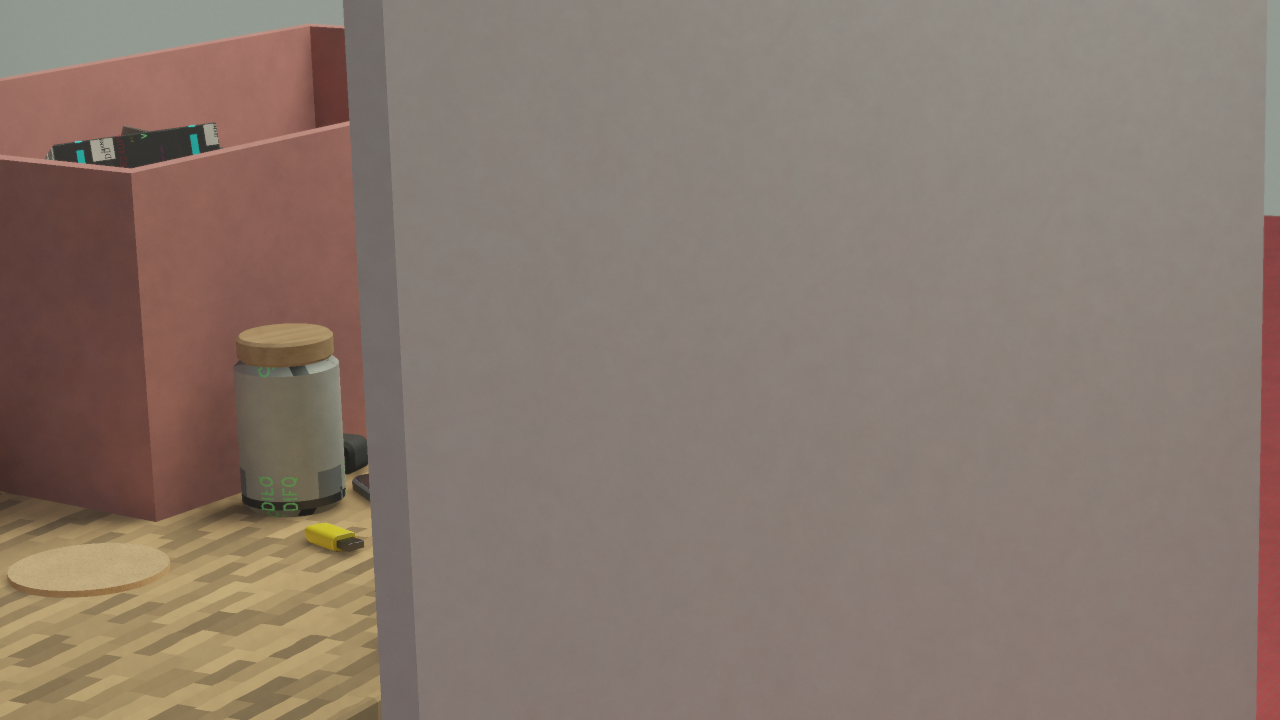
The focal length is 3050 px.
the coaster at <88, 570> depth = 1.8 m
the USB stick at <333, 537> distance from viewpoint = 1.8 m
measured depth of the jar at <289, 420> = 1.9 m
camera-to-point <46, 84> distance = 2.3 m
